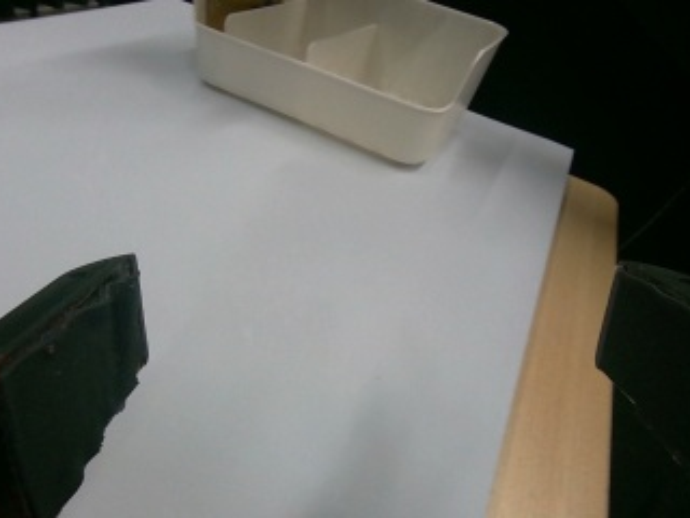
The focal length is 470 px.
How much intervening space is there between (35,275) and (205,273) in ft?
0.249

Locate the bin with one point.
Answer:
(346, 74)

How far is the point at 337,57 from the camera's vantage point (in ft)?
1.292

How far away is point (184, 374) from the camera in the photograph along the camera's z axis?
188 mm

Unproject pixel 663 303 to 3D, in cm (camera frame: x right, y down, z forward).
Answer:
(5.1, 0.7, 7.6)

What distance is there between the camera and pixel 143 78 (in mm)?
384

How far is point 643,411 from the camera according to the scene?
79 mm

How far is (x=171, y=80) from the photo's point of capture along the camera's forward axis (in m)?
0.393

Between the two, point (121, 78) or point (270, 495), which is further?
point (121, 78)

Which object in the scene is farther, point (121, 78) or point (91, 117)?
point (121, 78)

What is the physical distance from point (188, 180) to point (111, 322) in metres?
0.230

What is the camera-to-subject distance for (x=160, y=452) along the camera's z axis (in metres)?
0.163

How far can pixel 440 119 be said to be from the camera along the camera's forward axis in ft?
1.094

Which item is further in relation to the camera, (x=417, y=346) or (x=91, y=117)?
(x=91, y=117)

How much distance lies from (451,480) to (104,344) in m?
0.151

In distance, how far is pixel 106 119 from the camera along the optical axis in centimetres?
32.3

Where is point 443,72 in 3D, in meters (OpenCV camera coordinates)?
(0.089, -0.170, 0.429)

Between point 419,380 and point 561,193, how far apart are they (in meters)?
0.259
